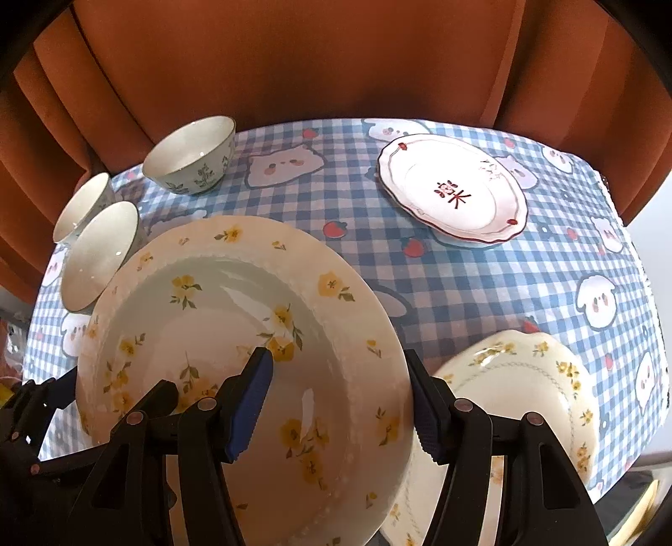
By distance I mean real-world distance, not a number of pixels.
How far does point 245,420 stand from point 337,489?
43 millimetres

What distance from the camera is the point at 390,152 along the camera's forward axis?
0.851 feet

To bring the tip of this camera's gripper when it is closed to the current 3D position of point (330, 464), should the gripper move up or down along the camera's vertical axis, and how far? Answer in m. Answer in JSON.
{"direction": "down", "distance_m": 0.036}

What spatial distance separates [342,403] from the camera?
0.303 feet

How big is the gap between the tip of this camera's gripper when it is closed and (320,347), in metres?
0.028

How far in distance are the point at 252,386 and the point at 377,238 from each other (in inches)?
7.59

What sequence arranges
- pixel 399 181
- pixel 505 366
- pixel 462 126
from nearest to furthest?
pixel 505 366, pixel 399 181, pixel 462 126

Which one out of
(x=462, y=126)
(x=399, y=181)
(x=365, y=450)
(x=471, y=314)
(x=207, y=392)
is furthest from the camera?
(x=462, y=126)

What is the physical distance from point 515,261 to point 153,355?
0.333m

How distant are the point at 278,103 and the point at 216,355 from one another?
368 mm

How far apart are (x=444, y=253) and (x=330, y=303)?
0.568 ft

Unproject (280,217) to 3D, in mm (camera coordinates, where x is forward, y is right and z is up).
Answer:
(259, -56, 73)

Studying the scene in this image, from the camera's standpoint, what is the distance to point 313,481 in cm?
9.0

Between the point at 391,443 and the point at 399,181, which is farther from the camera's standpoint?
the point at 399,181

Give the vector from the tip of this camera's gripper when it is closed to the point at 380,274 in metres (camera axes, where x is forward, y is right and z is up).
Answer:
(0.097, 0.040, 0.049)

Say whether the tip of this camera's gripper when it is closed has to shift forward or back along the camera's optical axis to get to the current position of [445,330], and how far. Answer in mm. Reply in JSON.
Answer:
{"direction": "forward", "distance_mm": 72}

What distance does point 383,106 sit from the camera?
32.5 cm

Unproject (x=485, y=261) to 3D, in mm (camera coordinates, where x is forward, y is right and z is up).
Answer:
(230, 154, 27)

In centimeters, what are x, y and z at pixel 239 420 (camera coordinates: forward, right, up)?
(7.0, -3.0, -4.2)

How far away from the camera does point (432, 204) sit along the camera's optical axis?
254 mm

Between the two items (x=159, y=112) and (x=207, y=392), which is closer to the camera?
(x=207, y=392)

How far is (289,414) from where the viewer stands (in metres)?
0.112

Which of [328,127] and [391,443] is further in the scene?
[328,127]

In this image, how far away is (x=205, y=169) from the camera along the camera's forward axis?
23.0 cm

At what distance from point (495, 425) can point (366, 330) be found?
0.061 m

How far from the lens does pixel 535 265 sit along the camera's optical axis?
226 mm

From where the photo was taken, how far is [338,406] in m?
0.094
